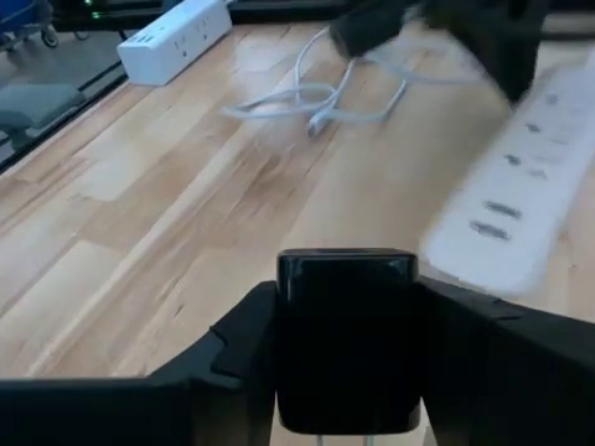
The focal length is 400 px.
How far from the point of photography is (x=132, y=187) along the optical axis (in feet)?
0.937

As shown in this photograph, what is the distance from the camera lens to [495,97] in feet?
0.972

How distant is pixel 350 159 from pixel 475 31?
103mm

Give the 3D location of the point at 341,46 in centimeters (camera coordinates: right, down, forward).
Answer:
(2.5, -10.0, 22.8)

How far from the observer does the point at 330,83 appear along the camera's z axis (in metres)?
0.347

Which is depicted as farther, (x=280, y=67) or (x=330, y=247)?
(x=280, y=67)

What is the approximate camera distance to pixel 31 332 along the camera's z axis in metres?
0.204

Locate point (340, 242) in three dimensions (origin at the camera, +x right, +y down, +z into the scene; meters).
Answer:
(0.023, 0.010, 0.216)

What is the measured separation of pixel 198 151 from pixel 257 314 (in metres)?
0.248

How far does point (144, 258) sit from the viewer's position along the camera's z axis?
0.231 m

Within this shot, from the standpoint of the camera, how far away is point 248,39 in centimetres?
45.5

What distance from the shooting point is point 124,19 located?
56.4cm

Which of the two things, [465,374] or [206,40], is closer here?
[465,374]

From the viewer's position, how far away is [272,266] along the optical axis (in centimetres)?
21.1

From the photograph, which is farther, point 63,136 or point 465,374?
point 63,136

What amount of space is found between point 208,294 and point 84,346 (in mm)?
64

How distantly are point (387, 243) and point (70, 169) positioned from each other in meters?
0.263
